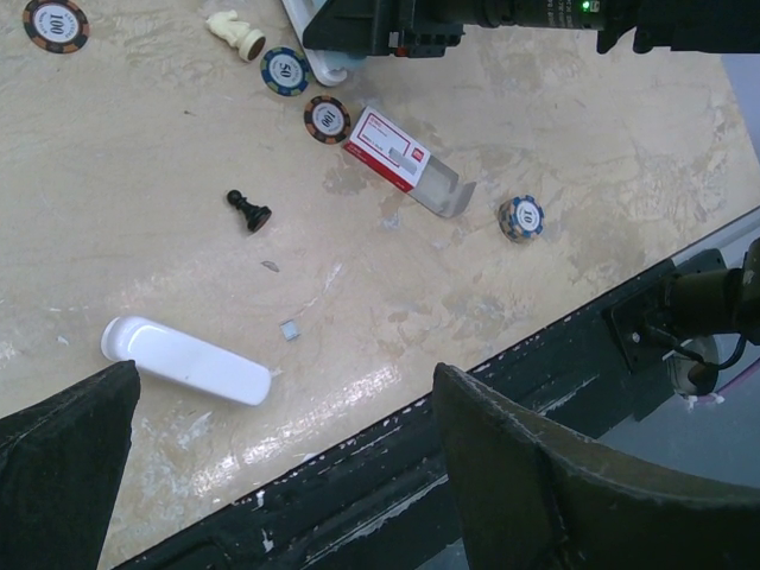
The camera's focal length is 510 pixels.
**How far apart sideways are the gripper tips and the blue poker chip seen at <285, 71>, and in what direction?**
left 0.5 in

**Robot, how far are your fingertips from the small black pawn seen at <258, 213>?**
approximately 8.9 in

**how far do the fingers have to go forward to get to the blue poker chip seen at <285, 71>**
approximately 12.2 in

